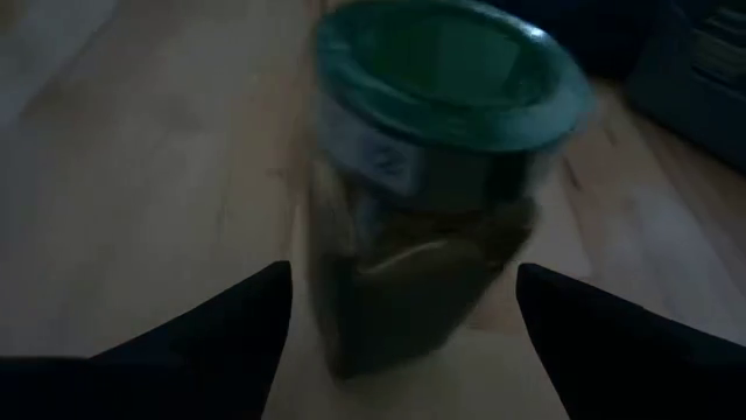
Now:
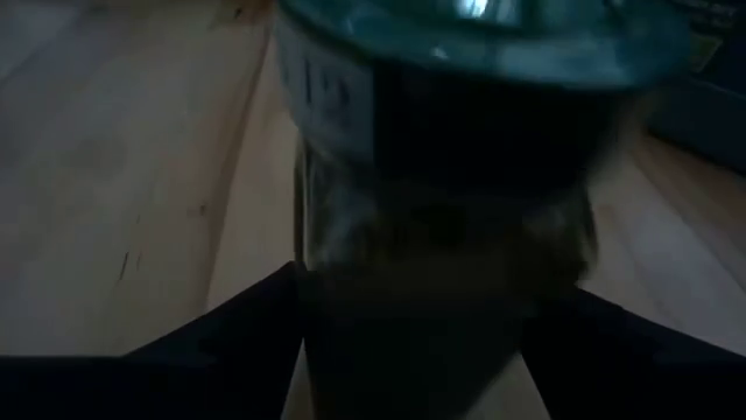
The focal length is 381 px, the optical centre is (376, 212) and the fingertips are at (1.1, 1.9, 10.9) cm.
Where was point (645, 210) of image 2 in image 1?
[658, 205]
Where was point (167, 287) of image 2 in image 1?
[257, 235]
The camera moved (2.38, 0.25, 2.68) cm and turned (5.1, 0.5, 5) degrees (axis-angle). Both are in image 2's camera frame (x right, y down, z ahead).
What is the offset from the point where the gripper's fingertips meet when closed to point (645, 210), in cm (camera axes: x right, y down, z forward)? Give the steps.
In image 1: (658, 205)
Lens distortion: small
Corrected for the turn = (658, 205) rotated by (-5.1, -0.5, -5) degrees = (653, 215)
Shift in x = 653 - 645 = 8 px, too small to triangulate
Depth ≈ 18.2 cm
Right of the camera ≈ 13.0 cm
Down from the camera ≈ -0.1 cm
Offset = (right, down, depth) - fingertips = (13.0, -0.1, 18.2) - (1.1, 1.9, 10.9) = (11.9, -2.0, 7.3) cm
Is that point where the fingertips would close? no
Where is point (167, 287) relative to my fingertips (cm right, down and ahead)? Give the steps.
In image 1: (257, 235)
Lens distortion: small
Corrected for the turn = (257, 235) rotated by (-5.1, -0.5, -5) degrees = (256, 280)
Shift in x = 256 - 167 = 89 px
Pixels from centre = 256 - 376 = -120 px
Depth = (focal length · move right - pixels from centre · move ahead) / shift = (381 · 2.38 - (-120) · 2.68) / 89 = (906.78 - (-321.6)) / 89 = 1228.38 / 89 = 13.8 cm
Right of the camera ≈ -7.7 cm
Down from the camera ≈ 2.8 cm
Offset = (right, down, depth) - fingertips = (-7.7, 2.8, 13.8) - (1.1, 1.9, 10.9) = (-8.8, 0.9, 2.9) cm
Is that point where the fingertips would close? no
